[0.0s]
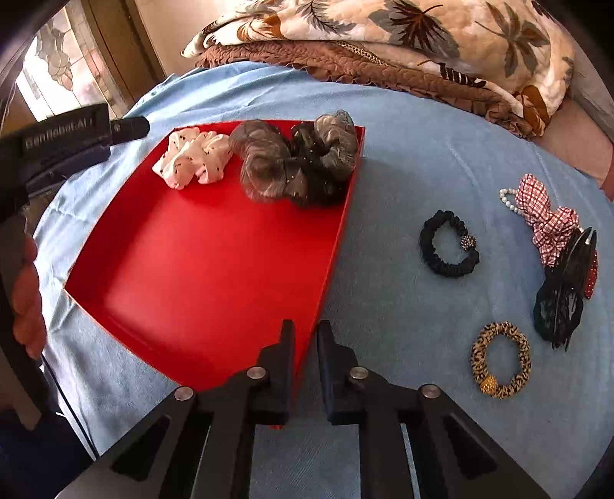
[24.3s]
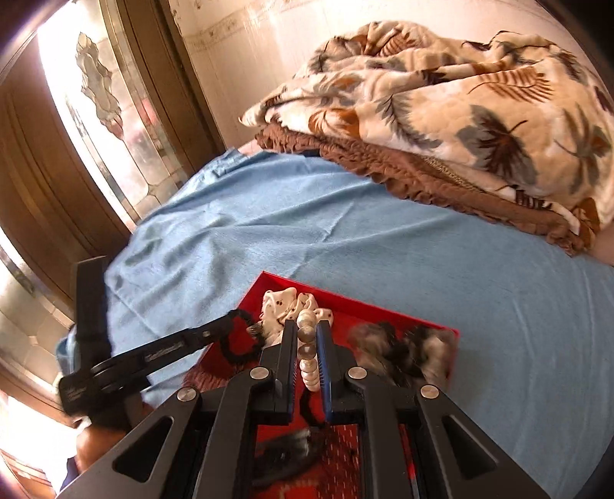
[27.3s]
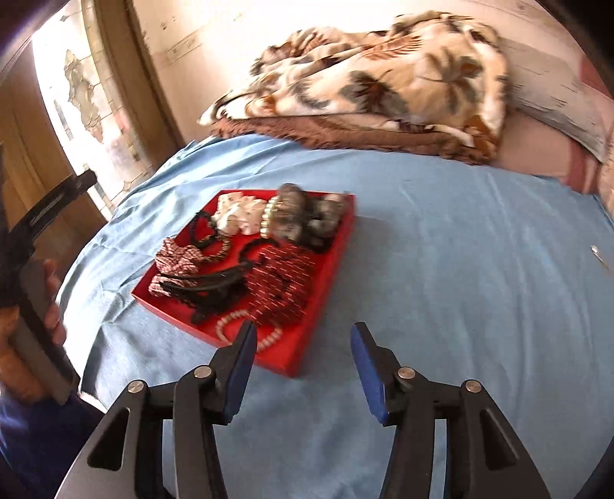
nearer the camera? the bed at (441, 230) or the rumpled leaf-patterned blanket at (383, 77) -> bed
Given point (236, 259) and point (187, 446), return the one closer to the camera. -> point (187, 446)
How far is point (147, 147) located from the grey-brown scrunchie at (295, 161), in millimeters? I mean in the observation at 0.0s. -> 299
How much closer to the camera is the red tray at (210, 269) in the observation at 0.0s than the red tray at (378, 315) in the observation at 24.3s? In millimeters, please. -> 62
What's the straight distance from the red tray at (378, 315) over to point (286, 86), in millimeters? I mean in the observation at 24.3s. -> 623
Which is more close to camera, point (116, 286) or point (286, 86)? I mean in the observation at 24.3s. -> point (116, 286)
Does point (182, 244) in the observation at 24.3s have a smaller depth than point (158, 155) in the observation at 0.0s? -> No.
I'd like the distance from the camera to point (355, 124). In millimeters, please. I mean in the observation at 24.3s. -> 347
